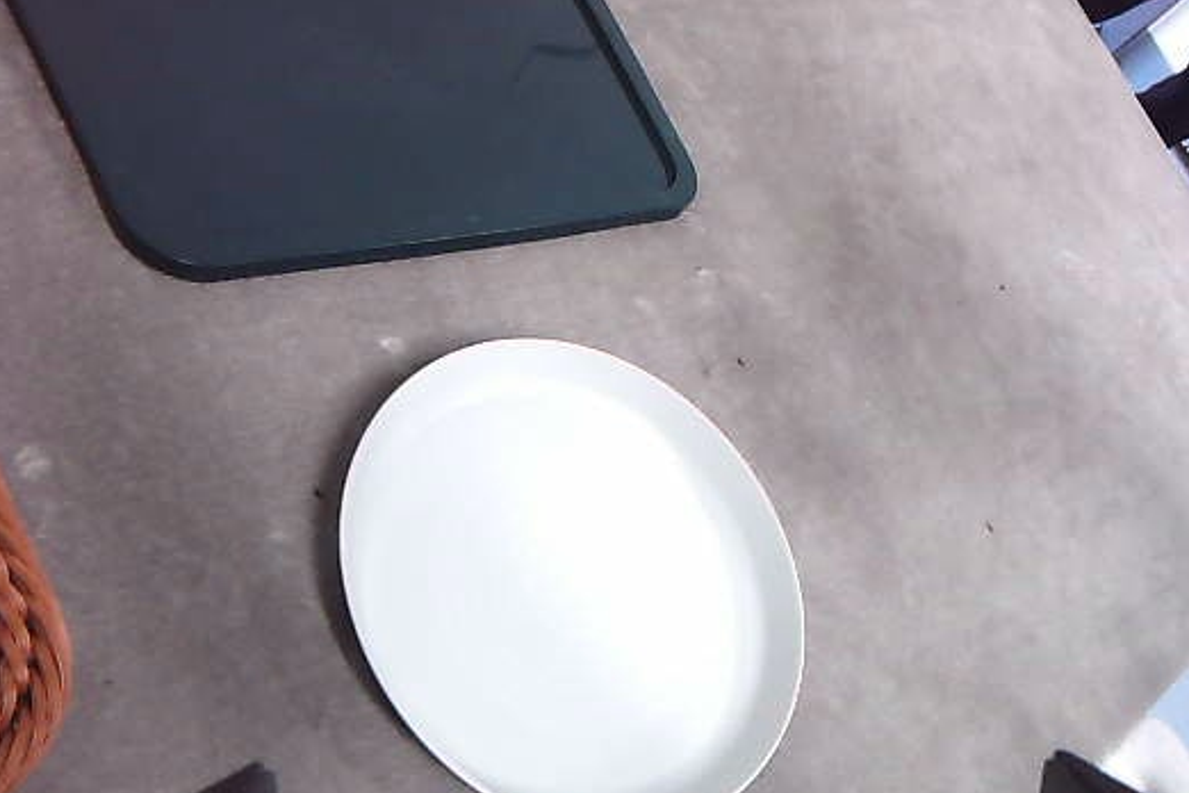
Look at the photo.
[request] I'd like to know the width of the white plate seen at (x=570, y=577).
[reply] 18.6 centimetres
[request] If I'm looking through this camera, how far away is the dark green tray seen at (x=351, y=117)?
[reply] 40.3 centimetres
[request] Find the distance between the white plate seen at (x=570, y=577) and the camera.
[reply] 37.9 centimetres
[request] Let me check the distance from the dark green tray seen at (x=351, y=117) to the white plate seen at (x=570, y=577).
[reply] 20.0 centimetres
